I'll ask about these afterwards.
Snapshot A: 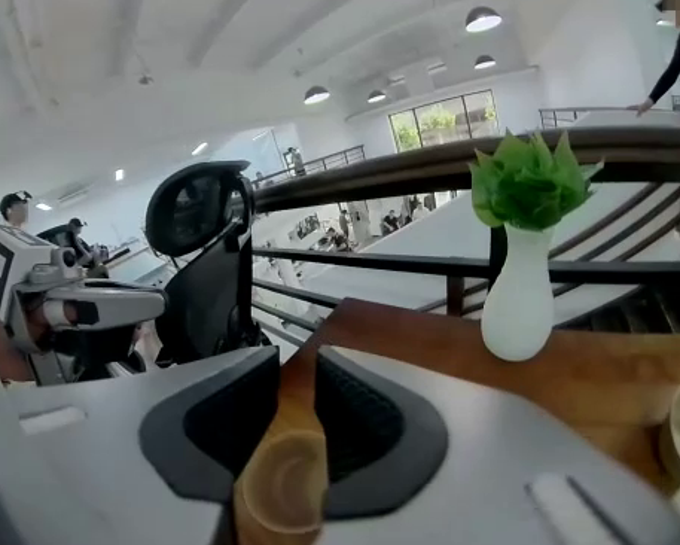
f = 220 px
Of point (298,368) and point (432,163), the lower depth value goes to point (432,163).
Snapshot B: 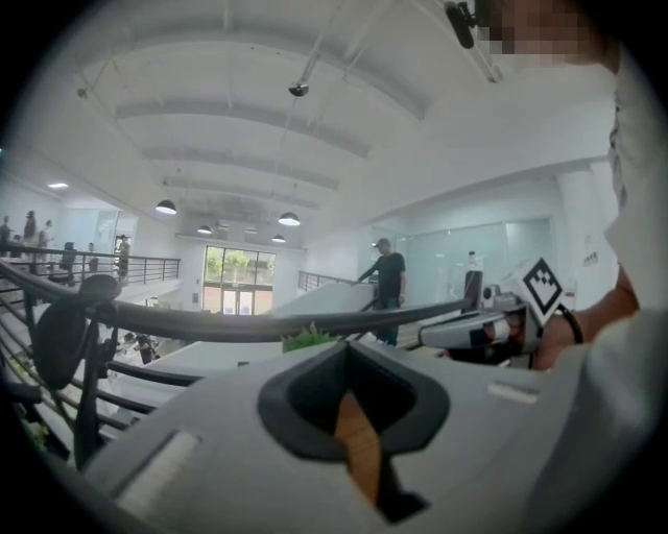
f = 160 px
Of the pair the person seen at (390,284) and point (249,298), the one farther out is point (249,298).
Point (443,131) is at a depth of 5 feet.
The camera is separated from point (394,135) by 8 feet.
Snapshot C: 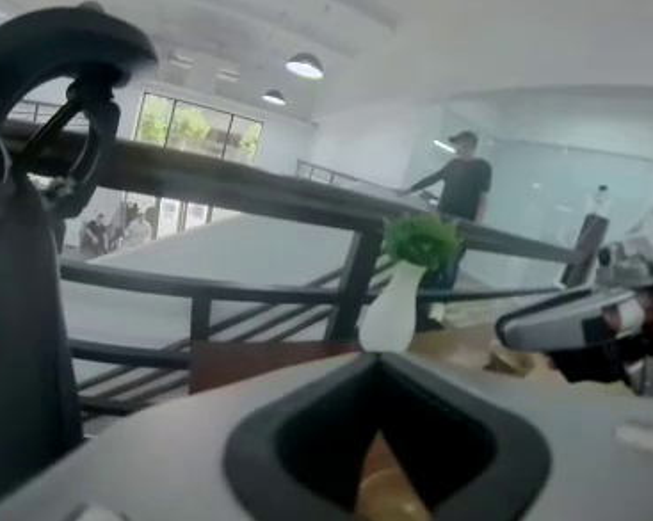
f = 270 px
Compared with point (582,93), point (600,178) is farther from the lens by 4 feet.
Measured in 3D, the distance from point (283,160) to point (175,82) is 11 feet.
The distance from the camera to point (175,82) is 17 feet.
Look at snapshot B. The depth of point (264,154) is 10 feet.
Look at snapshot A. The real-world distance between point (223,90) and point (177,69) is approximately 3 feet.
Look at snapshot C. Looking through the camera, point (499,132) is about 12 feet away.
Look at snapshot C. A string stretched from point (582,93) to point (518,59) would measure 2 feet.
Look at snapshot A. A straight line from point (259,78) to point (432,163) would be 18 feet long.
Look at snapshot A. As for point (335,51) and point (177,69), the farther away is point (335,51).
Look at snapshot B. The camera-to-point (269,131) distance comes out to 8 feet.
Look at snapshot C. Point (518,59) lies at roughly 5 feet from the camera.
